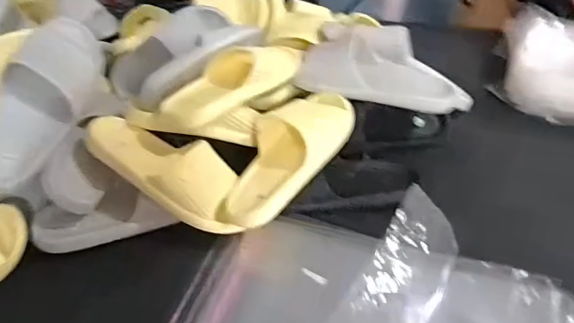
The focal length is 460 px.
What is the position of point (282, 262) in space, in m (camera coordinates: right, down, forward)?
(-0.007, 0.128, 0.574)

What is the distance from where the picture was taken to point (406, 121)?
2.440ft

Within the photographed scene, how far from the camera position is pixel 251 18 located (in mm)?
889

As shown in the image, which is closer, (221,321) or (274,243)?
(221,321)

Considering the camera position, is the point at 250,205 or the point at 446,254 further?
the point at 250,205

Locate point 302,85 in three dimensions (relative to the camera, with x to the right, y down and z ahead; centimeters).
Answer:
(2.2, -12.0, 75.3)

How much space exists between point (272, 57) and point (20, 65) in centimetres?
36.0

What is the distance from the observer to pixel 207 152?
650mm

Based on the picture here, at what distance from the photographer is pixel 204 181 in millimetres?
632

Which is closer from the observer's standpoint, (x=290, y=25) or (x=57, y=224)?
(x=57, y=224)

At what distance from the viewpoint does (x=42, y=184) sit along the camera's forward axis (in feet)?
1.942

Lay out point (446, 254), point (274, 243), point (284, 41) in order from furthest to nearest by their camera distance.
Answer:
point (284, 41) > point (274, 243) > point (446, 254)

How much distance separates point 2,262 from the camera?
57.4 cm

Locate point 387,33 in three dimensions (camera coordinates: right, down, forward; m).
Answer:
(0.166, -0.212, 0.812)

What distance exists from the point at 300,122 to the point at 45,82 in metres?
0.355

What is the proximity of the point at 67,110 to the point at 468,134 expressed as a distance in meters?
0.760

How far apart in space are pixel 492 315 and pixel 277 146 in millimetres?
339

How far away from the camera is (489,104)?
0.955 metres

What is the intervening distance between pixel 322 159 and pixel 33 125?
388 mm

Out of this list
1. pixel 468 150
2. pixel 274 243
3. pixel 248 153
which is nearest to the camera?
pixel 274 243

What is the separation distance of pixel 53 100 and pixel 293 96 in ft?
1.178

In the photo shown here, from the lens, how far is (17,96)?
573mm
